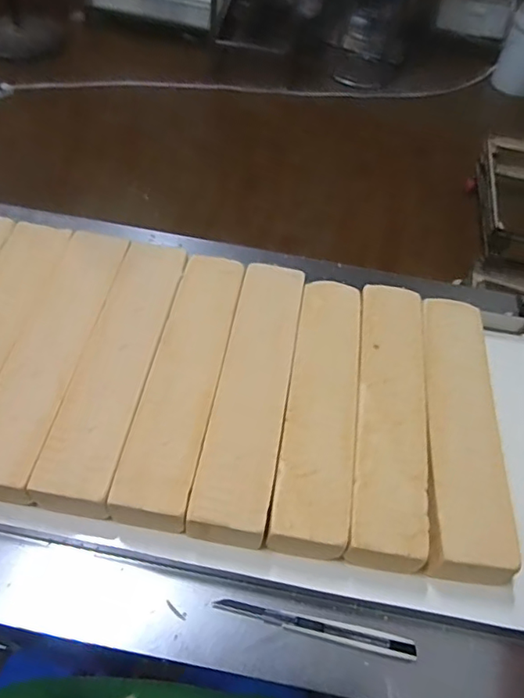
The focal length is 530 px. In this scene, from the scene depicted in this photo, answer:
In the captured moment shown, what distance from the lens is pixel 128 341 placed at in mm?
613

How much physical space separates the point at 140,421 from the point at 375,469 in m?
0.249

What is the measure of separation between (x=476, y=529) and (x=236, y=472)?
239mm

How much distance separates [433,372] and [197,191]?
2039mm

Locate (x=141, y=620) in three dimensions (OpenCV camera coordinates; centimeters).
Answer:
(-11.3, 25.3, 46.4)

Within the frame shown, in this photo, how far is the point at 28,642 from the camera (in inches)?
27.08

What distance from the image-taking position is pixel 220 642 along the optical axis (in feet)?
1.492

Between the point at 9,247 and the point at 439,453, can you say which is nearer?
the point at 439,453

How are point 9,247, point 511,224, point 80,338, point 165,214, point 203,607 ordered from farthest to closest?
point 511,224
point 165,214
point 9,247
point 80,338
point 203,607

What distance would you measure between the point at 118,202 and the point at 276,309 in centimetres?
191.2

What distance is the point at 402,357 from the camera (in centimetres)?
63.3

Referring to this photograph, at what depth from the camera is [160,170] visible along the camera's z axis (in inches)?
101.80

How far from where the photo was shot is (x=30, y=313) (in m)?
0.633

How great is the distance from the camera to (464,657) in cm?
47.4

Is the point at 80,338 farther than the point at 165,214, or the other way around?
the point at 165,214

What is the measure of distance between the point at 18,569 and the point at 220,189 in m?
2.204

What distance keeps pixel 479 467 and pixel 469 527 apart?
0.235 feet

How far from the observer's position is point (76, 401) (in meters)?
0.556

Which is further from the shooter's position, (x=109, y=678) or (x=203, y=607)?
(x=109, y=678)

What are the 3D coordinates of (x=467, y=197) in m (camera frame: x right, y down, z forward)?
(0.886, -0.639, 2.416)

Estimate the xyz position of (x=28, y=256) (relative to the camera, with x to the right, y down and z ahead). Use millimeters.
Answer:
(-299, -114, 689)

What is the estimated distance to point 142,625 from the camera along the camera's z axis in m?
0.461

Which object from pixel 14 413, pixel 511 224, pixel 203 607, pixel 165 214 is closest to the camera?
pixel 203 607
